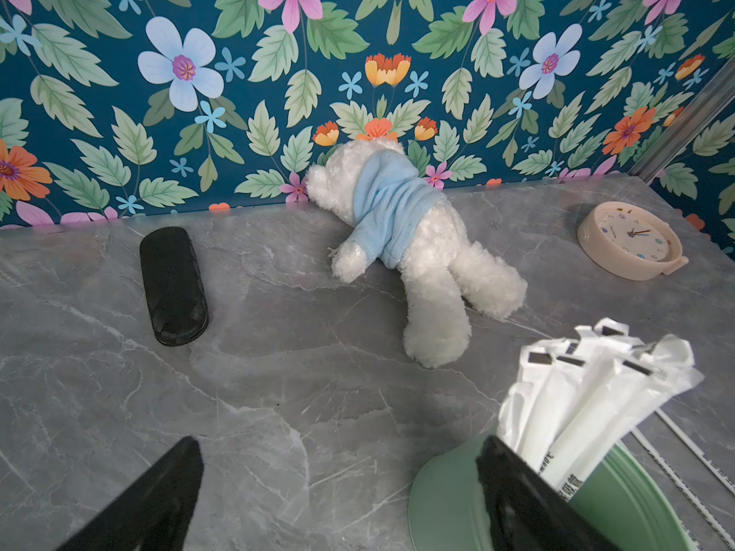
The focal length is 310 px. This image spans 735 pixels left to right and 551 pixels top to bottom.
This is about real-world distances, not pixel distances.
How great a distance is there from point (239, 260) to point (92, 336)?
0.602 feet

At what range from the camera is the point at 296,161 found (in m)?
0.46

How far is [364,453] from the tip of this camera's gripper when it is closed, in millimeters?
241

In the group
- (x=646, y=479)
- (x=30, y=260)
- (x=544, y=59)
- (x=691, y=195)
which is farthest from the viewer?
(x=691, y=195)

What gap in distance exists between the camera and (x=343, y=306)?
401mm

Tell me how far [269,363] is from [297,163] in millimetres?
276

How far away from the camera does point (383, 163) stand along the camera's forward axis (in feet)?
1.25

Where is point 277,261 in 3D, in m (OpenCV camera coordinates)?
(-0.128, -0.018, 0.428)

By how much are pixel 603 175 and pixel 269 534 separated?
801 millimetres

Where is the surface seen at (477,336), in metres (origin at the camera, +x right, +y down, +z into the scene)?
(0.139, 0.073, 0.404)

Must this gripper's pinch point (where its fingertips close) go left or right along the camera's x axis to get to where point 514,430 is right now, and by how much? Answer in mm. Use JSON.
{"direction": "right", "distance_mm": 81}

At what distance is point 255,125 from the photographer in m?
0.40

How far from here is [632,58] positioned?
501 mm

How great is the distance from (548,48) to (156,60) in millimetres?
504

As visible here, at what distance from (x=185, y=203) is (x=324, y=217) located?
0.700 ft

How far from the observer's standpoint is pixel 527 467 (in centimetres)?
8.1

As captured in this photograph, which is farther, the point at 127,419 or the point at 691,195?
the point at 691,195

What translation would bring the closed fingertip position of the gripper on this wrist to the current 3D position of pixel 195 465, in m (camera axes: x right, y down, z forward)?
(-0.044, 0.001, -0.008)

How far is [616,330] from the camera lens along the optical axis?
0.586ft

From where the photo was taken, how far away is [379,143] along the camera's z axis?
44.1 cm

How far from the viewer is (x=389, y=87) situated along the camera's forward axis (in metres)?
0.42

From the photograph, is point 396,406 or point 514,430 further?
point 396,406

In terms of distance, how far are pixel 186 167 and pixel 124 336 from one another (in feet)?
0.74

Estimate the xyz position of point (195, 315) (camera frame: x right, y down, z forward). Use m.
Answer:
(-0.193, 0.042, 0.332)

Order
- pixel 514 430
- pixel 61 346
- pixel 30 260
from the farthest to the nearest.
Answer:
pixel 30 260 > pixel 61 346 > pixel 514 430

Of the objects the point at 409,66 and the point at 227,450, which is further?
the point at 409,66

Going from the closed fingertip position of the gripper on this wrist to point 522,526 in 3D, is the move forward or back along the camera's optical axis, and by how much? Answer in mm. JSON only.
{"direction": "back", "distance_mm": 18}
